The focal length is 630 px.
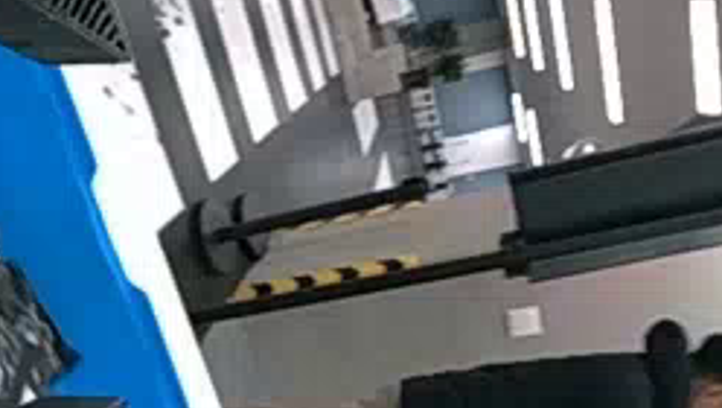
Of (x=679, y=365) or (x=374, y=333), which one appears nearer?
(x=679, y=365)

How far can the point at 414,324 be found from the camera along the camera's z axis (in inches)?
103.95

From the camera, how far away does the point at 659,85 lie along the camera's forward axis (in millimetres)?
4989

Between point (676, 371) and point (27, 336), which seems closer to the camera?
point (27, 336)

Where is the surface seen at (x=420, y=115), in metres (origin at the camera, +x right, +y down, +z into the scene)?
(0.768, -1.141, 8.207)

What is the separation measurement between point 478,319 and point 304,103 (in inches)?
98.96

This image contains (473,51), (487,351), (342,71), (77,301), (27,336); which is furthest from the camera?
(473,51)

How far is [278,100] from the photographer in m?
4.031

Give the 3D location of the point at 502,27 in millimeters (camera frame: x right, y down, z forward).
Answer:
(1712, -2137, 7755)

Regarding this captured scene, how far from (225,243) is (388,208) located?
962 mm

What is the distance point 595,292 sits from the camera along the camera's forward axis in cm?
253.1

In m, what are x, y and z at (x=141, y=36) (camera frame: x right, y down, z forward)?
(-0.828, -0.631, 2.386)

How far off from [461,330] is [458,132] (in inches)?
227.09

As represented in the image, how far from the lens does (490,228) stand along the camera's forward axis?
271.3cm

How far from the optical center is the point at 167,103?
247.8 centimetres

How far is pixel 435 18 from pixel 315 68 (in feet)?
10.067

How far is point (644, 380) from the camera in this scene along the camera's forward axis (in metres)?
1.449

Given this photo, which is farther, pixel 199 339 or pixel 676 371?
pixel 199 339

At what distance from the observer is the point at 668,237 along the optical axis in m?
1.655

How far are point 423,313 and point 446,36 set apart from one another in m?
5.905

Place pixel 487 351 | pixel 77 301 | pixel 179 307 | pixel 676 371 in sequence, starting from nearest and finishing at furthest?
pixel 77 301
pixel 179 307
pixel 676 371
pixel 487 351

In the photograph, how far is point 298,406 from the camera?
1.713 m

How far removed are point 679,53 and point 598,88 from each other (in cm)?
179.1
